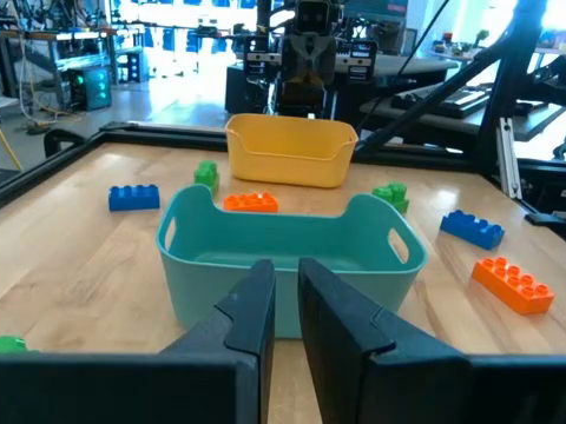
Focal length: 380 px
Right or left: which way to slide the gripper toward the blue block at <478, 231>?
right
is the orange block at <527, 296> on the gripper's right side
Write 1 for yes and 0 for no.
1
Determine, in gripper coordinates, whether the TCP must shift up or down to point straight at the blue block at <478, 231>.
down
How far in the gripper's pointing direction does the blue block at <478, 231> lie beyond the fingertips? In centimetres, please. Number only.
32.9
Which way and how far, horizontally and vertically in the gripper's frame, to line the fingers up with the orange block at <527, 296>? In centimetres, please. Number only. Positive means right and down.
[24.2, 13.1]
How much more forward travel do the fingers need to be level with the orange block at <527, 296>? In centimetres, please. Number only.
20.3
